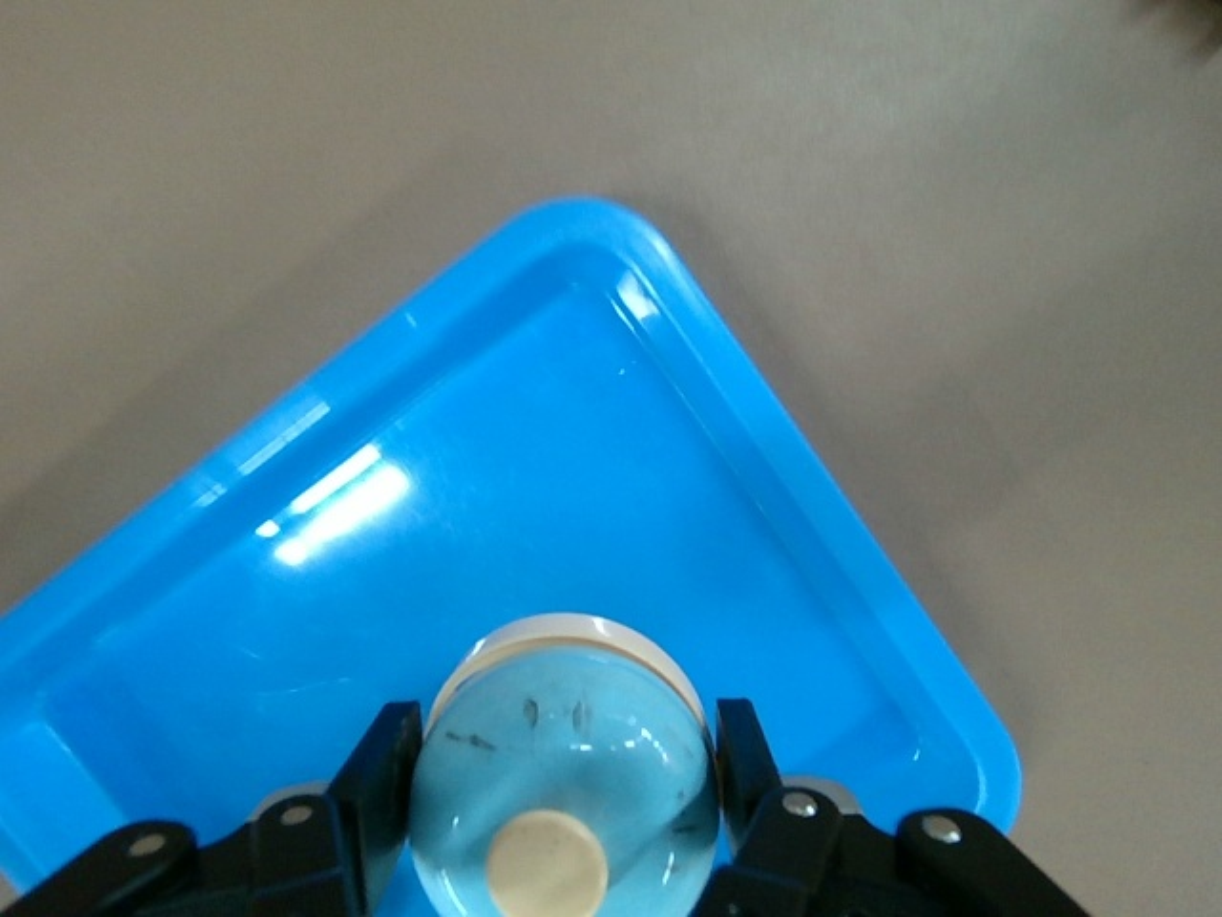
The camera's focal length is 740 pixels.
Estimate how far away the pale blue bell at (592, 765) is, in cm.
12.7
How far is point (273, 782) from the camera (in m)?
0.290
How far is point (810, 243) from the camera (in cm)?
25.3
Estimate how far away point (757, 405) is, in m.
0.228
